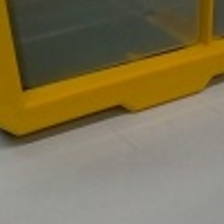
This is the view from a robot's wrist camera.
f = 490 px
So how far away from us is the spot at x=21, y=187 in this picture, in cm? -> 22.9 centimeters.
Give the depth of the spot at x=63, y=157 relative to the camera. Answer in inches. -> It's about 9.8 inches away.
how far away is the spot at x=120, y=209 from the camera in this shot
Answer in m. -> It's roughly 0.211 meters from the lens.
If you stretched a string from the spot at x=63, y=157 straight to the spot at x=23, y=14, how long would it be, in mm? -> About 71 millimeters apart.
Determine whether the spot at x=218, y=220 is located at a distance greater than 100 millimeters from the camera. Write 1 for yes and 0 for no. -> 1
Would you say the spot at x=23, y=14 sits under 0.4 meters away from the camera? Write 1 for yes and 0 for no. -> 1
